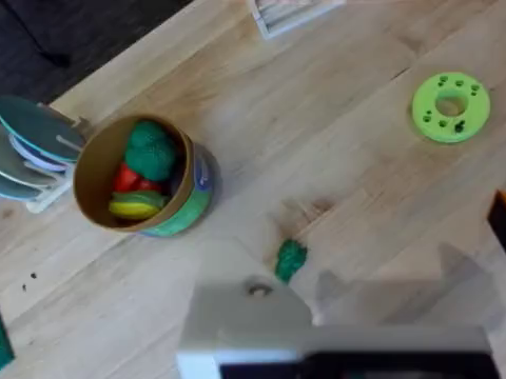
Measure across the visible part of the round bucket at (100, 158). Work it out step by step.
True size ≈ 14.9 cm
Opposite edges: (77, 165), (211, 184)
Size in the image = √((211 − 77)² + (184 − 165)²) = 135 px
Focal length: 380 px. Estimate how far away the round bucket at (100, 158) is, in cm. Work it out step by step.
Depth = focal length × true size ÷ size in the image = 380 × 14.9 ÷ 135 = 41.9 cm
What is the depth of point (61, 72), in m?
1.73
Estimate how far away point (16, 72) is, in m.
1.78
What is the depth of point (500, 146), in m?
0.45
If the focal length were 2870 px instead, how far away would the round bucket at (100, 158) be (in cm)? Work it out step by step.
Depth = focal length × true size ÷ size in the image = 2870 × 14.9 ÷ 135 = 316.8 cm
